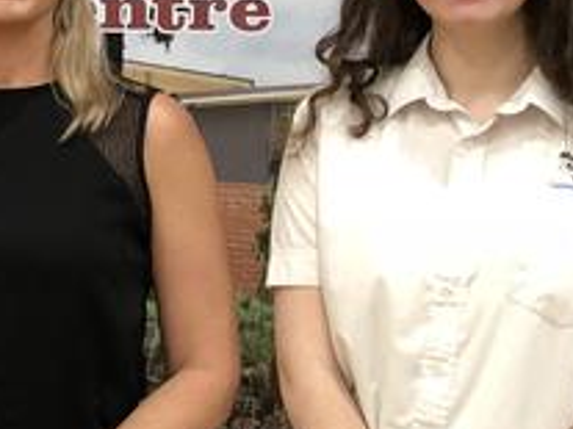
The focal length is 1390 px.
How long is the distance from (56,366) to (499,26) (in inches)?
27.5

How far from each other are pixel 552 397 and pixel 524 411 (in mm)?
38

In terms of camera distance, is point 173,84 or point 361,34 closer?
point 361,34

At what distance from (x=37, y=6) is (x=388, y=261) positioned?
0.55 metres

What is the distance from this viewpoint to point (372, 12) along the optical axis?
1884mm

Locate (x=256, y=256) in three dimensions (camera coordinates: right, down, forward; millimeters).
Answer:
(-60, 80, 2716)

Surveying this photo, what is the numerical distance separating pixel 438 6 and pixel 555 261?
0.34 m

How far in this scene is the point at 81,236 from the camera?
1718 millimetres

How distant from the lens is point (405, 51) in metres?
1.87

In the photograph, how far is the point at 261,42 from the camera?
2.71 metres

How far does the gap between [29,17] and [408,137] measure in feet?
1.66

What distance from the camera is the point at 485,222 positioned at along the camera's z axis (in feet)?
5.57

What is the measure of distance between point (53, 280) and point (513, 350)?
554 millimetres

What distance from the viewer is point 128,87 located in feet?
6.02

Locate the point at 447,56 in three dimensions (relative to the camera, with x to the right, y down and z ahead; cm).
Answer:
(20, -20, 180)

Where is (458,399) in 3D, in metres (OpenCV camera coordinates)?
(0.20, 0.22, 1.70)

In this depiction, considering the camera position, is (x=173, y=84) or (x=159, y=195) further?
(x=173, y=84)

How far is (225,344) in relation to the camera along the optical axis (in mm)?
1827

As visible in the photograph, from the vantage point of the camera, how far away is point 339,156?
1.77 m

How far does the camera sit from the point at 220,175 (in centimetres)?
274
